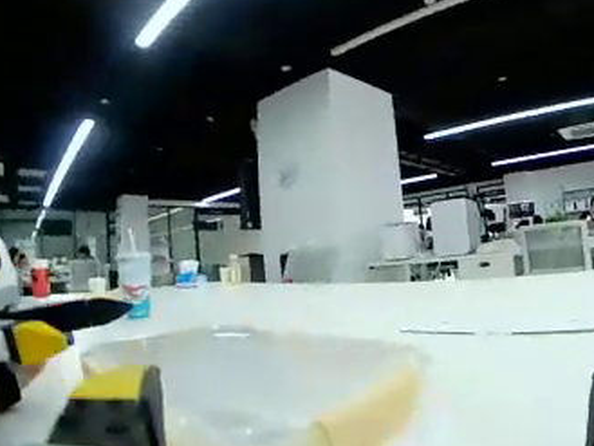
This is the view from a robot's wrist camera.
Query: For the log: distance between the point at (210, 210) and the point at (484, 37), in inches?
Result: Close to 186.5 in.
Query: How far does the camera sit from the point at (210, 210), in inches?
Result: Looks like 241.3 in.
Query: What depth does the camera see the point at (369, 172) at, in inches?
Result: Estimated at 136.3 in.
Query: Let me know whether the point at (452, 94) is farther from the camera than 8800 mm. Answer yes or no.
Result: no
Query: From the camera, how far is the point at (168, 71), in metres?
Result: 3.395 m.
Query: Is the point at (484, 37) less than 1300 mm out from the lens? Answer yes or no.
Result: no
